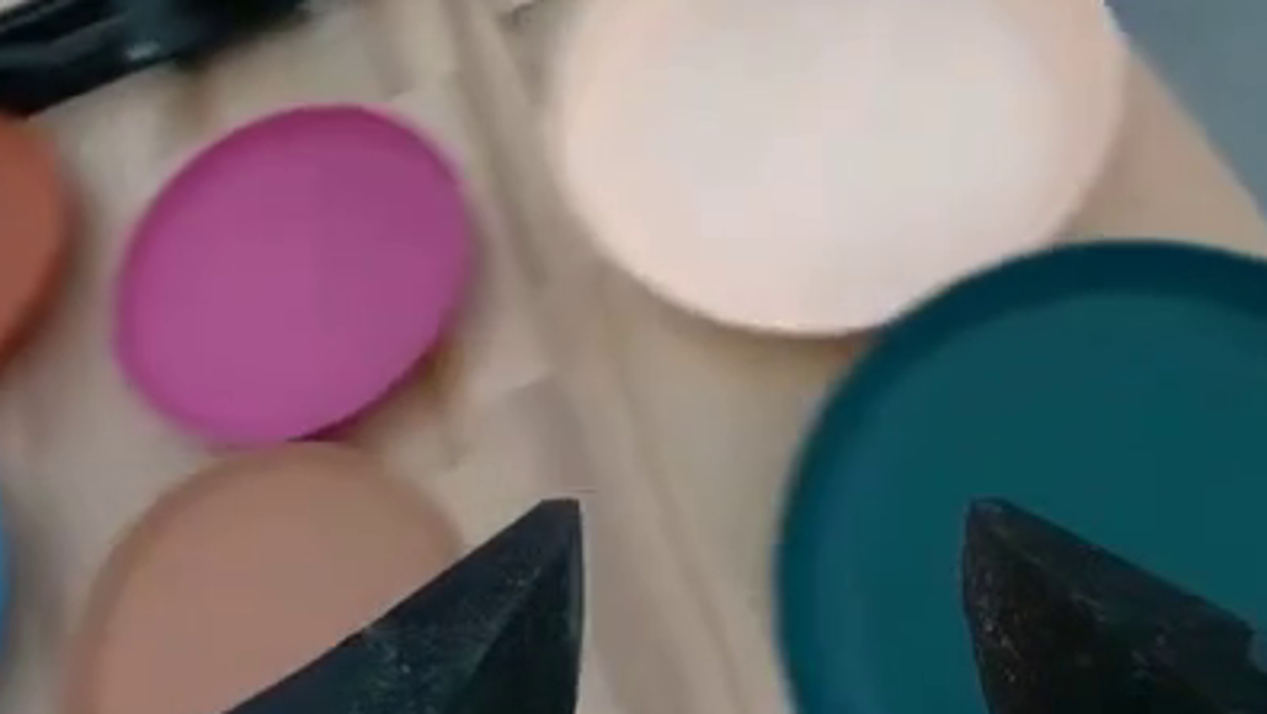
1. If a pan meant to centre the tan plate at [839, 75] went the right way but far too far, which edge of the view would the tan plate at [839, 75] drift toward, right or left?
left
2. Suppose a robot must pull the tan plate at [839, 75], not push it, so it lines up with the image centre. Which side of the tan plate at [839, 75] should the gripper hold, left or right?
left
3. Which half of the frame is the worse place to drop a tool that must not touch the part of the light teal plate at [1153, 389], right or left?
right
